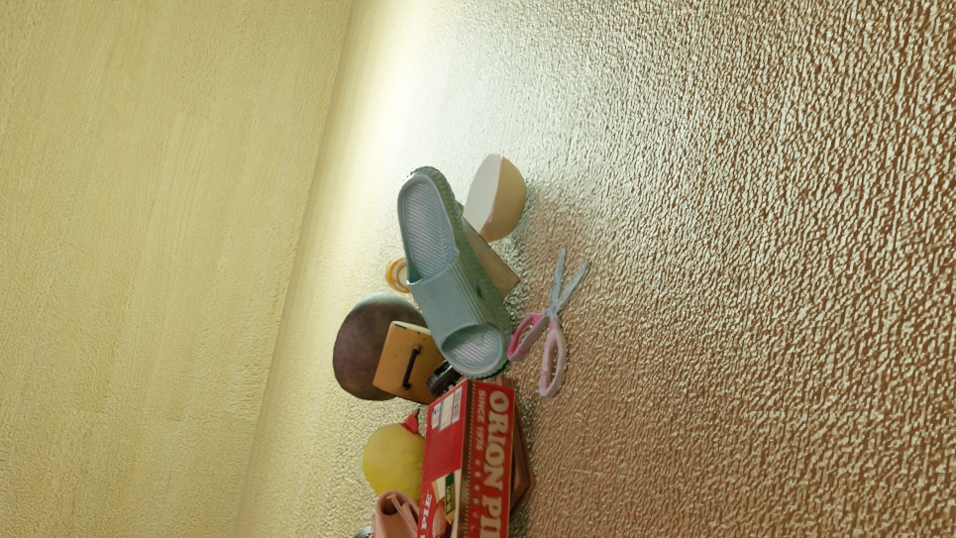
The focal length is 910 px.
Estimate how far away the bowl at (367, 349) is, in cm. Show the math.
Opposite edges: (397, 295), (354, 397)
Real size across the line of sight ≈ 16.1 cm
Size in pixels = √((397 - 354)² + (397 - 295)²) = 111 px
Distance from the camera = focal length · real size / size in pixels = 910 · 16.1 / 111 = 132.0 cm
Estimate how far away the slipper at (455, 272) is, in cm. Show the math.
Opposite edges: (405, 182), (494, 375)
Real size across the line of sight ≈ 25.1 cm
Size in pixels = √((494 - 405)² + (375 - 182)²) = 213 px
Distance from the camera = focal length · real size / size in pixels = 910 · 25.1 / 213 = 107.2 cm
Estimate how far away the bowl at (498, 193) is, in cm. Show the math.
Opposite edges: (494, 154), (494, 241)
Real size across the line of sight ≈ 10.9 cm
Size in pixels = 241 - 154 = 87 px
Distance from the camera = focal length · real size / size in pixels = 910 · 10.9 / 87 = 114.0 cm
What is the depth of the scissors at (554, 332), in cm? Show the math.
Opposite edges: (584, 263), (551, 397)
Real size across the line of sight ≈ 14.3 cm
Size in pixels = √((584 - 551)² + (397 - 263)²) = 138 px
Distance from the camera = focal length · real size / size in pixels = 910 · 14.3 / 138 = 94.3 cm
